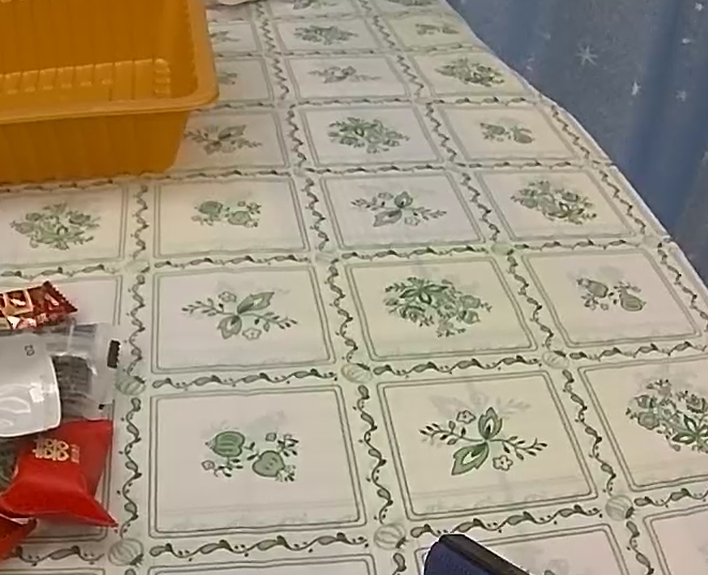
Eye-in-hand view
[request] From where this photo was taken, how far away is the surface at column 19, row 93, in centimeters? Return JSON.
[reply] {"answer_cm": 55.7}
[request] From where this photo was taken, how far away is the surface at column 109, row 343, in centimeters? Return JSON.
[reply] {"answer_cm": 34.4}
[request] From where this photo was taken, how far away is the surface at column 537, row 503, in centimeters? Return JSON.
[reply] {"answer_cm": 31.7}
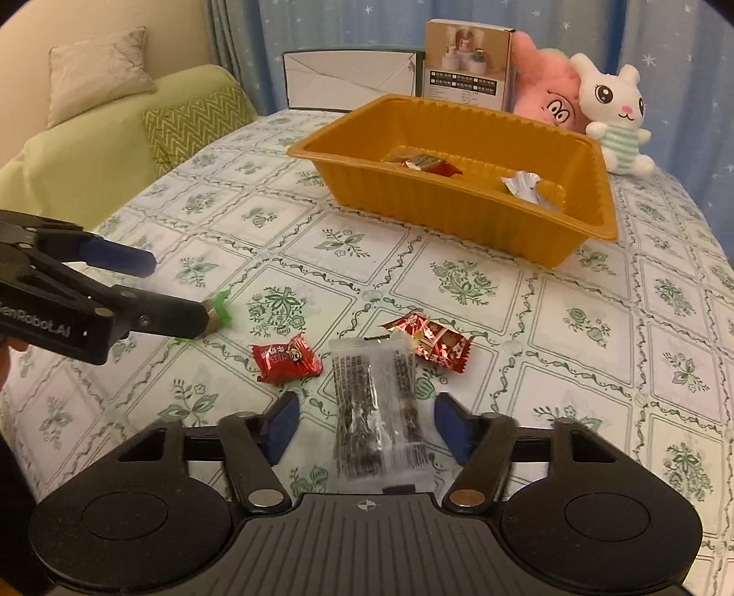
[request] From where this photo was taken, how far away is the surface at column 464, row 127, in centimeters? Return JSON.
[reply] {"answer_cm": 34.9}
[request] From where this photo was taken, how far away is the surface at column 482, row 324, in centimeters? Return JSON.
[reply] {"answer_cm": 21.4}
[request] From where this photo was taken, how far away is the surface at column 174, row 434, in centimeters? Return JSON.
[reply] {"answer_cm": 7.5}
